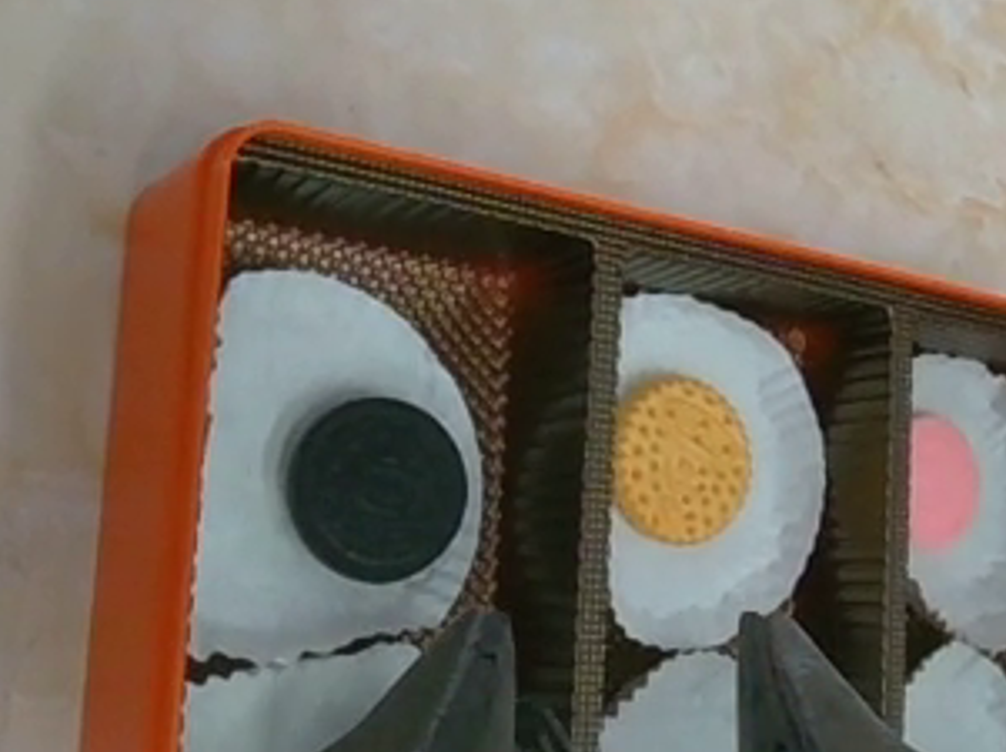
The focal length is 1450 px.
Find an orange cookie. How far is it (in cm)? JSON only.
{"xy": [680, 459], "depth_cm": 41.3}
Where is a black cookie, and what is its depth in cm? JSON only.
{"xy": [372, 492], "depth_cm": 36.0}
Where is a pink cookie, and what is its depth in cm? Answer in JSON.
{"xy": [944, 479], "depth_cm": 47.8}
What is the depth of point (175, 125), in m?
0.35
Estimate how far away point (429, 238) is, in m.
0.37
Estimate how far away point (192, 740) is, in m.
0.34
